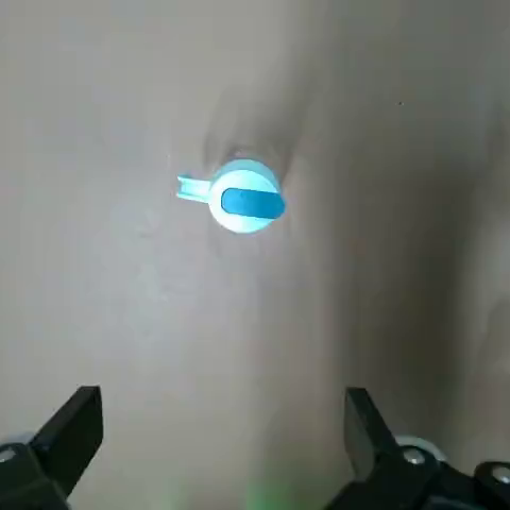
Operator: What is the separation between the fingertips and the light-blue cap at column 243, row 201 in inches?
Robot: 8.6 inches
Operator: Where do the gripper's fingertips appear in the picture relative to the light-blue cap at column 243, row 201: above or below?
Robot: below
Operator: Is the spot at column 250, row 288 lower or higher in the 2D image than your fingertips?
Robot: higher
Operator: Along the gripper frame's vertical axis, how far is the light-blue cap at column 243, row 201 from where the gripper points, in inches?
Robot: up: 3.0 inches
